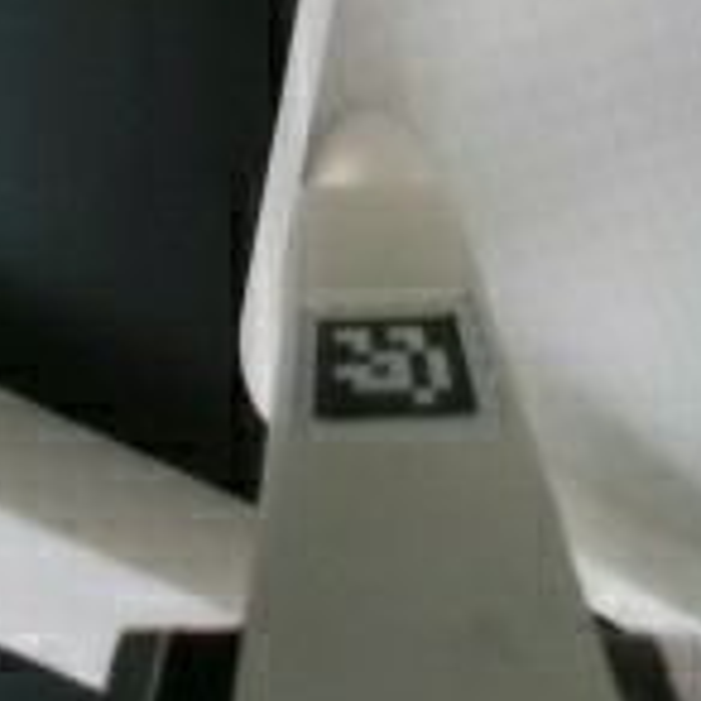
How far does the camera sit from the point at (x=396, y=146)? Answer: 7.0 in
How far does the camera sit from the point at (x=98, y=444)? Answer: 7.8 in
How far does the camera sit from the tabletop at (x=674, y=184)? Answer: 7.3 in
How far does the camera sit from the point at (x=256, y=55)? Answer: 7.1 in
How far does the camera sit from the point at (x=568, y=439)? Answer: 7.9 in
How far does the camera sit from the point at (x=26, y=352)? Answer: 7.8 in
